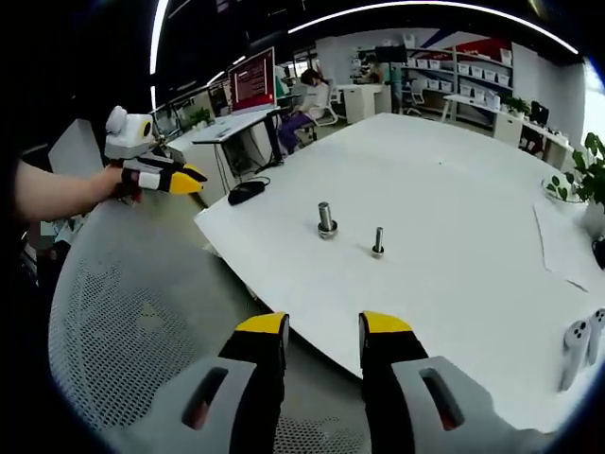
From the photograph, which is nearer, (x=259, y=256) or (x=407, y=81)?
(x=259, y=256)

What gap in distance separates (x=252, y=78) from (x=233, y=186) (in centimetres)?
160.4

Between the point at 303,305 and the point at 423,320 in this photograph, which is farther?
the point at 303,305

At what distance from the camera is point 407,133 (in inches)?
28.57

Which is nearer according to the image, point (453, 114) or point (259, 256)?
point (259, 256)

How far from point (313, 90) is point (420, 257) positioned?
2557 millimetres

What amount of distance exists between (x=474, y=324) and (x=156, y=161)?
1.772 feet

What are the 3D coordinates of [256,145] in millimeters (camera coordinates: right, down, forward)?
(-773, -1064, 2406)

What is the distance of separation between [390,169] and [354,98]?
3.341 meters

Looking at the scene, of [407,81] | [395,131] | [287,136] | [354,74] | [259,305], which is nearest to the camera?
[259,305]

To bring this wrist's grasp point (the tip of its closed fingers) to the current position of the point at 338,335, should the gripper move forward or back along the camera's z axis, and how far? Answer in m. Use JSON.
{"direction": "forward", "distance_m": 0.104}

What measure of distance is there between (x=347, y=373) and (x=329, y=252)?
0.200 meters

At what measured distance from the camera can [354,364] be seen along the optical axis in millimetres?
197

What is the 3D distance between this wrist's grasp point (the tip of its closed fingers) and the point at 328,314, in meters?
0.146

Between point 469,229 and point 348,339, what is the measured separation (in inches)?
12.17

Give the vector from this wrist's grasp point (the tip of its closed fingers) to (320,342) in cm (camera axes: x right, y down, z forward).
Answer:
(-0.4, 9.6, 9.9)

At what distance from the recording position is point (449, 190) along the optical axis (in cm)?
40.8

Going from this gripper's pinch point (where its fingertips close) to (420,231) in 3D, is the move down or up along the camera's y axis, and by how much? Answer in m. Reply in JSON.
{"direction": "up", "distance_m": 0.045}

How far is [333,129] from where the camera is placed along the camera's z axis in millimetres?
3235

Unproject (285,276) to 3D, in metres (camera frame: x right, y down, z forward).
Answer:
(-0.048, 0.083, 0.317)

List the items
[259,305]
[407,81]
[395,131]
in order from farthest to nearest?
[407,81] → [395,131] → [259,305]

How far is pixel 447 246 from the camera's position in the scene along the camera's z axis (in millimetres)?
297

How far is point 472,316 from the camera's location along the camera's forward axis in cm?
19.8

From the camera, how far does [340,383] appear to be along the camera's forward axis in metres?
0.183

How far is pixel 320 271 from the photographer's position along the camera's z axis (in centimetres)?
31.3

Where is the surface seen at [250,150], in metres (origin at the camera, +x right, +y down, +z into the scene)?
(-0.857, -1.001, 2.438)

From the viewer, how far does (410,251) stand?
308mm
